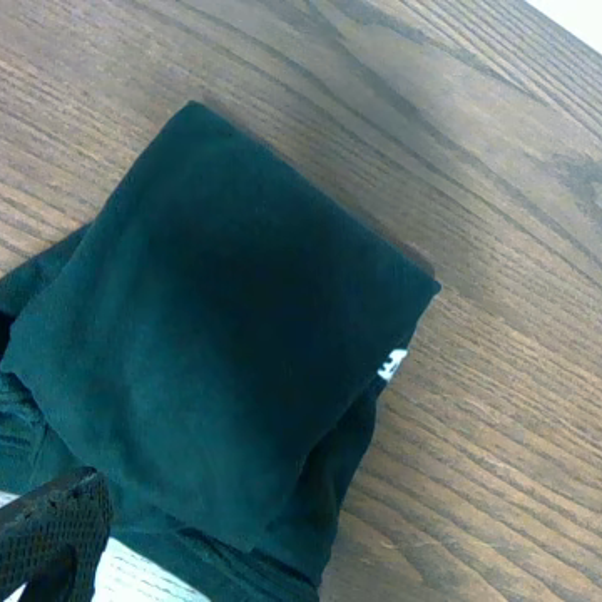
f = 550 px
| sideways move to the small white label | right by 1.6 cm |
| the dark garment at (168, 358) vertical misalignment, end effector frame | down by 4.5 cm |
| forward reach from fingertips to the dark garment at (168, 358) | 11.6 cm |
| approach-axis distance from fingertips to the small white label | 15.7 cm |
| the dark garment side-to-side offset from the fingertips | left by 8.0 cm |
